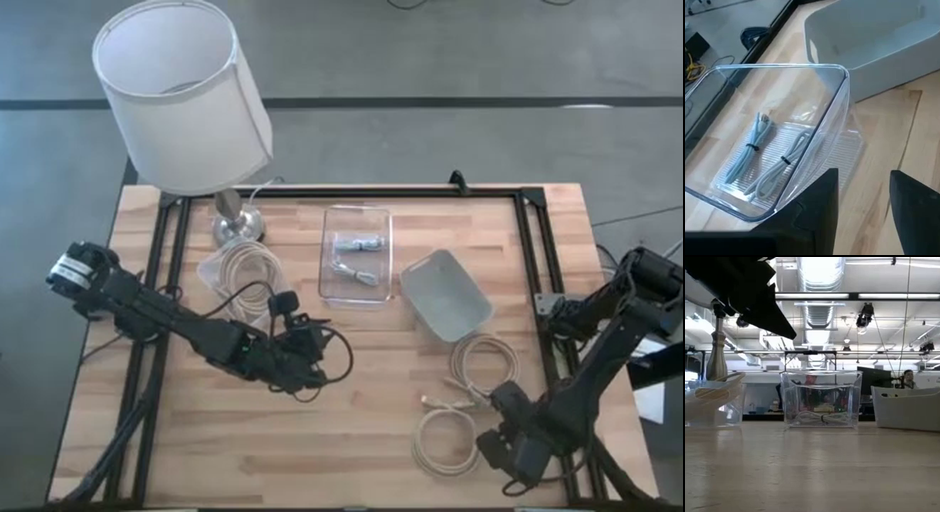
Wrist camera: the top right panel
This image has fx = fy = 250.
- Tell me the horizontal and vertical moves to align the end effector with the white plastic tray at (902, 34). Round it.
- 8cm to the right, 7cm up
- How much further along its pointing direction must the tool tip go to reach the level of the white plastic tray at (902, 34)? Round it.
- ~32cm
